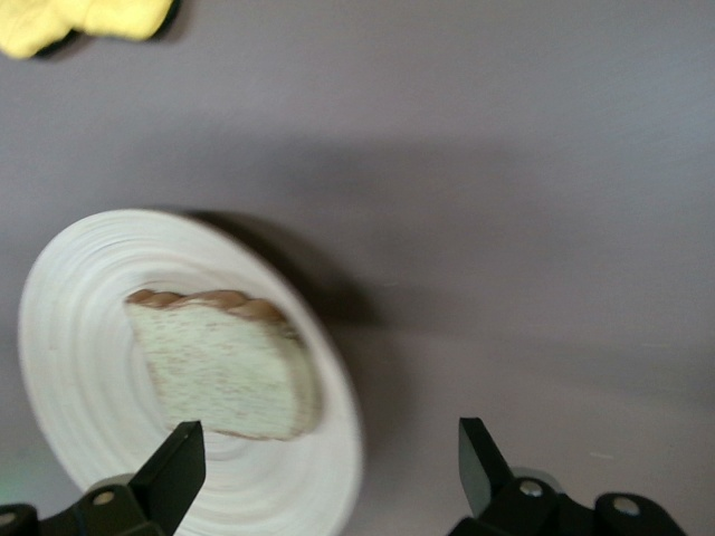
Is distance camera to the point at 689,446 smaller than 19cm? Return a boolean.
False

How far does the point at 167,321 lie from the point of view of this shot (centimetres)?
Close to 30.6cm.

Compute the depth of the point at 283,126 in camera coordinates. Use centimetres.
It's about 28.3cm away.

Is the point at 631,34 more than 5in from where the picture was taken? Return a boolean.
True

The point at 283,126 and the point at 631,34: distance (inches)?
~7.8in

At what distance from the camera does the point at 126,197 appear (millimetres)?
Around 342mm.

